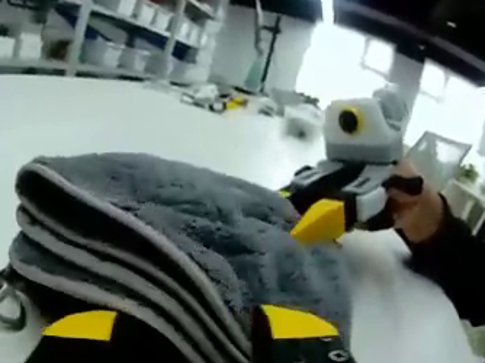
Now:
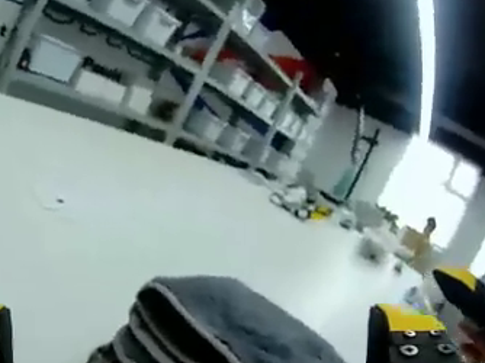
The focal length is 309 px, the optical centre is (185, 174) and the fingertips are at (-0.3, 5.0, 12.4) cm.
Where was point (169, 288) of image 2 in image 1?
[49, 166]
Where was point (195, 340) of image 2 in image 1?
[93, 217]
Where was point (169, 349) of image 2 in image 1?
[69, 238]
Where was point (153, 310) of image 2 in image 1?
[36, 197]
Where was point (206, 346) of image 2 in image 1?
[107, 220]
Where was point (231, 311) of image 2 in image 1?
[141, 183]
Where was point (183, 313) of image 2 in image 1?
[68, 188]
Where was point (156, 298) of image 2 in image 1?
[34, 181]
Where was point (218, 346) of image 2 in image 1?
[120, 216]
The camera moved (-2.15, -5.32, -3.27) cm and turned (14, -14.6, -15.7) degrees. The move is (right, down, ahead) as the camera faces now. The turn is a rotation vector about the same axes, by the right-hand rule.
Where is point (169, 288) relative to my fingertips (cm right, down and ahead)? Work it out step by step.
Same point in image 1: (49, 166)
Lens distortion: too large to triangulate
Estimated depth ≈ 18.4 cm
Right of the camera ≈ -1.0 cm
Down from the camera ≈ 7.1 cm
From the fingertips = (right, down, depth) - fingertips = (-1.0, 7.1, 18.4) - (-0.3, 5.0, 12.4) = (-0.7, 2.1, 6.0) cm
Between the fingers? no
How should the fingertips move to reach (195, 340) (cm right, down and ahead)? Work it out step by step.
Same point in image 1: (93, 217)
Lens distortion: too large to triangulate
Estimated depth ≈ 16.1 cm
Right of the camera ≈ 0.6 cm
Down from the camera ≈ 9.7 cm
From the fingertips = (right, down, depth) - fingertips = (0.6, 9.7, 16.1) - (-0.3, 5.0, 12.4) = (0.9, 4.7, 3.7) cm
Between the fingers? no
